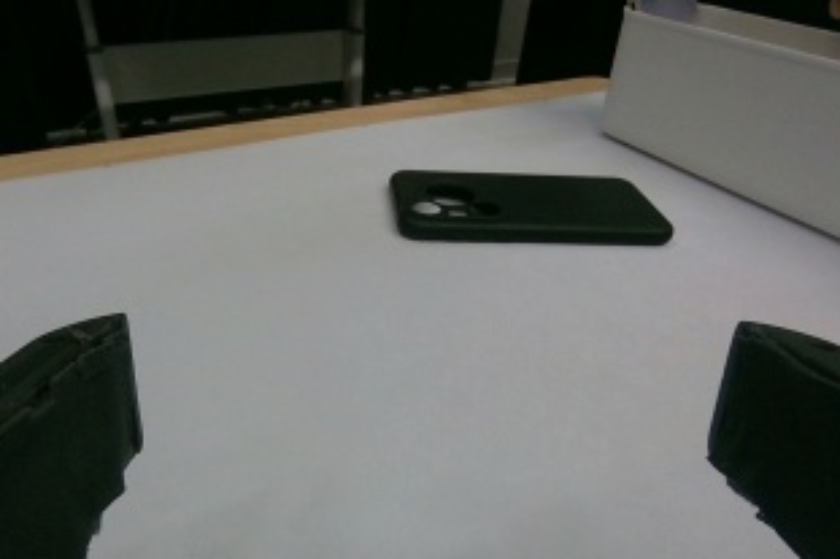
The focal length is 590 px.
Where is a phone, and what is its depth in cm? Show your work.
Location: (463, 206)
Opposite edges: (394, 204), (659, 213)
Apparent size = √((659 - 394)² + (213 - 204)²) = 265 px
True size ≈ 16.2 cm
Depth = focal length × true size / apparent size = 590 × 16.2 / 265 = 36.1 cm
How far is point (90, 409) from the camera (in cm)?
7.4
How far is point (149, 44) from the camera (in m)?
1.55
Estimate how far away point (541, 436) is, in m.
0.22
